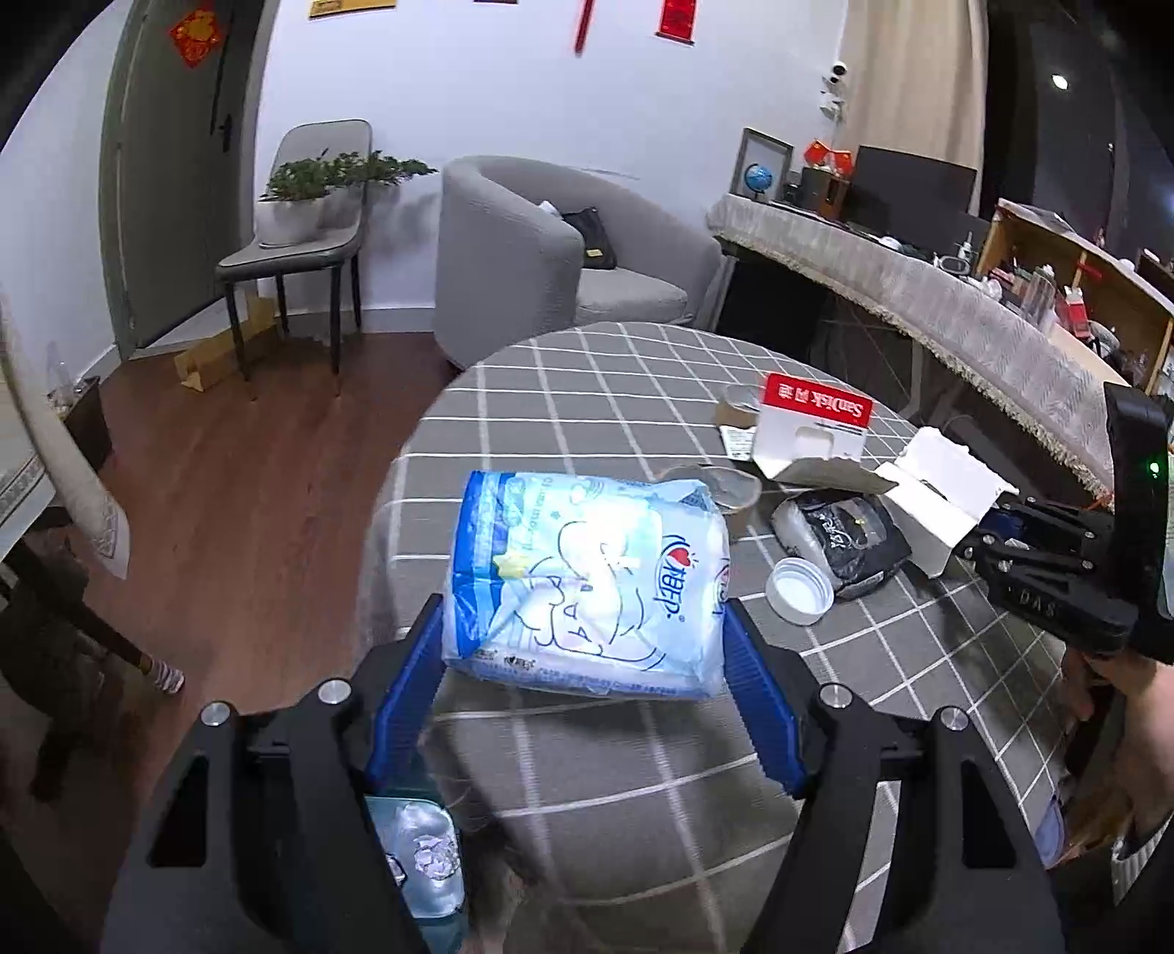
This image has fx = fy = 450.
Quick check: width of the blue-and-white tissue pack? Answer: Approximately 6.9 centimetres.
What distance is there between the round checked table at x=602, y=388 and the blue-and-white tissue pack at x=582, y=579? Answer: About 20.8 centimetres apart.
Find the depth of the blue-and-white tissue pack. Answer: Somewhere near 10.5 centimetres.
